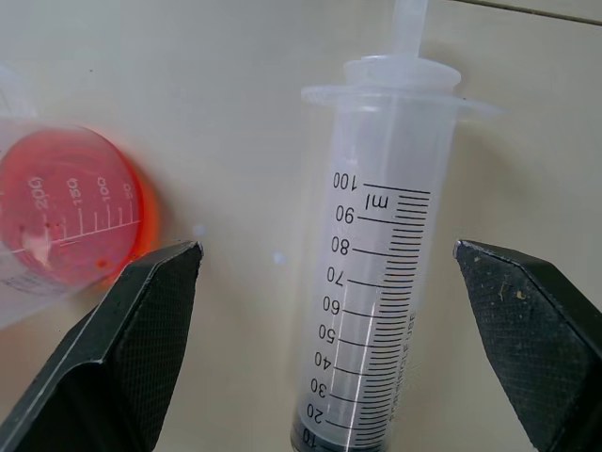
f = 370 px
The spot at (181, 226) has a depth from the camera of 0.159 metres.
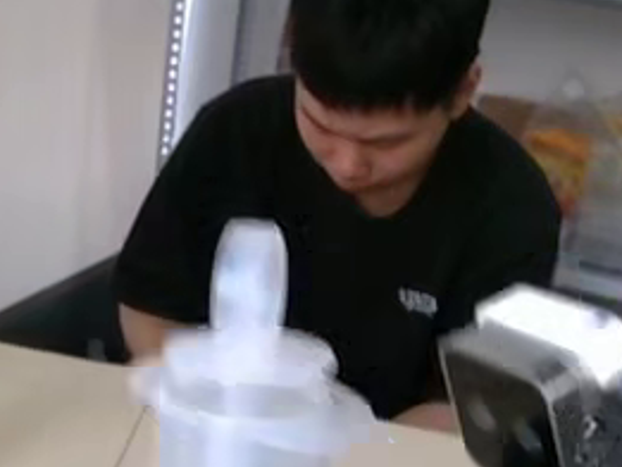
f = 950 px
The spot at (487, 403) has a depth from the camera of 0.255 metres.
